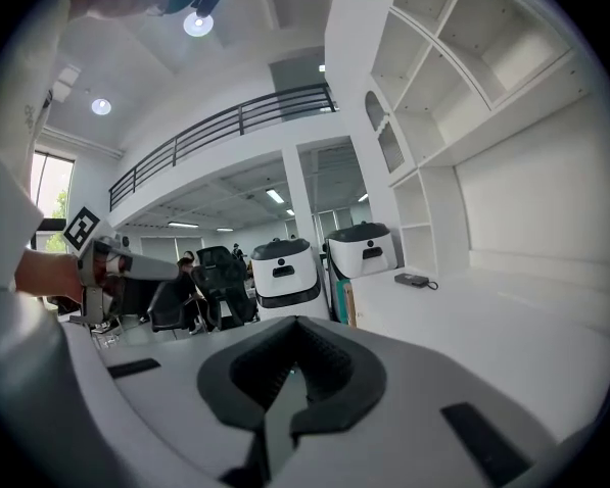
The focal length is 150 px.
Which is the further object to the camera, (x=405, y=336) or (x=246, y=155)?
(x=246, y=155)

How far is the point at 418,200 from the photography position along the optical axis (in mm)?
841

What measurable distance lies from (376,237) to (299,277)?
689 millimetres

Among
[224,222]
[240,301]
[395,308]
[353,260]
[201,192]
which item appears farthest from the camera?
[224,222]

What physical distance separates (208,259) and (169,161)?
2.898 metres

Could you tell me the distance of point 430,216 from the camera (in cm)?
58.0

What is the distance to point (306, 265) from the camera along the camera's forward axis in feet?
4.002

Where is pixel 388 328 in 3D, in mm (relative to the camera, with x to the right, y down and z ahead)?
(244, 244, 388)

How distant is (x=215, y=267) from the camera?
4.189 feet

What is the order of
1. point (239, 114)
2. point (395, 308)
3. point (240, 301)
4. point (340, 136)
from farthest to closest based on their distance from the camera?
point (239, 114)
point (340, 136)
point (240, 301)
point (395, 308)

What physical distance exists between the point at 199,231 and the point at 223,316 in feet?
14.054

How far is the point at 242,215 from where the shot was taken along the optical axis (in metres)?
4.393

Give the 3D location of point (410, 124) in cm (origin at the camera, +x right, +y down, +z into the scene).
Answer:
(52.8, -59.0, 56.6)

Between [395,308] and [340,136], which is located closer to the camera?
[395,308]

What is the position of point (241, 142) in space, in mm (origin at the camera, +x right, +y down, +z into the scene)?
(-964, -1568, 2012)

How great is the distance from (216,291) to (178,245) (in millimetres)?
4797

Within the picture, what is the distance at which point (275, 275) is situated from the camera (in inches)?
46.16

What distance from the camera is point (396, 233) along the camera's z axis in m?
1.366

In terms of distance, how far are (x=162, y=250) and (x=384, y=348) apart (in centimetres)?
620.7

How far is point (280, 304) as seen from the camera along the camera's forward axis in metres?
1.167

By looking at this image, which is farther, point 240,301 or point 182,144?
point 182,144

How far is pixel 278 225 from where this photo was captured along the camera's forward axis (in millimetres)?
4663

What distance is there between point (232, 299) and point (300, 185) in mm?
1611
